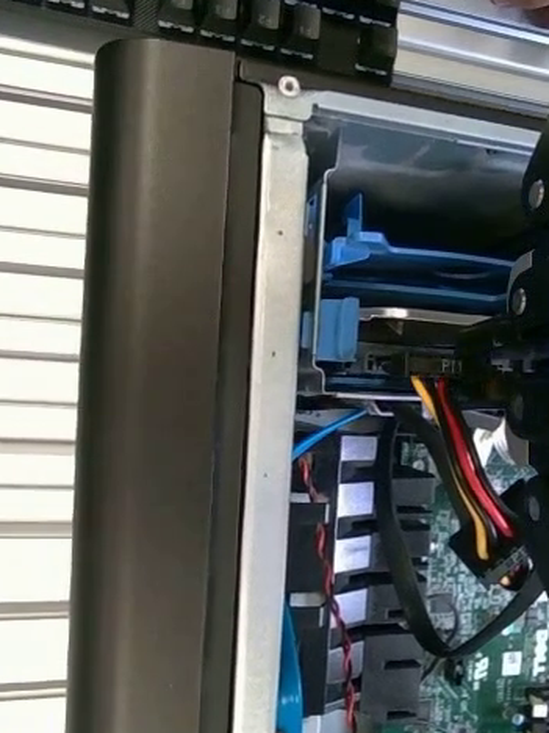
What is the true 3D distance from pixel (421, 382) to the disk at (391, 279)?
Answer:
5.4 centimeters
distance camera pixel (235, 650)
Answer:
14.2 centimeters
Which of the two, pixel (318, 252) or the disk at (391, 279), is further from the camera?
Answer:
the disk at (391, 279)
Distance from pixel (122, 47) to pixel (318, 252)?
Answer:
6.4 centimeters
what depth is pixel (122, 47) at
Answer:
14.2 centimeters
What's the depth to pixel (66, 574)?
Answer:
30.2 centimeters
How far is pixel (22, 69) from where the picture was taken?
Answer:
30.5 centimeters
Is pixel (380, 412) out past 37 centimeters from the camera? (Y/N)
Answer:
N
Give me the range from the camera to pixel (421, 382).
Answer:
16.8 centimeters
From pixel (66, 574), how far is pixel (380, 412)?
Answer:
19.3 centimeters
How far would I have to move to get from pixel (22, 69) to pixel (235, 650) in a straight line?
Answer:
28.5 centimeters
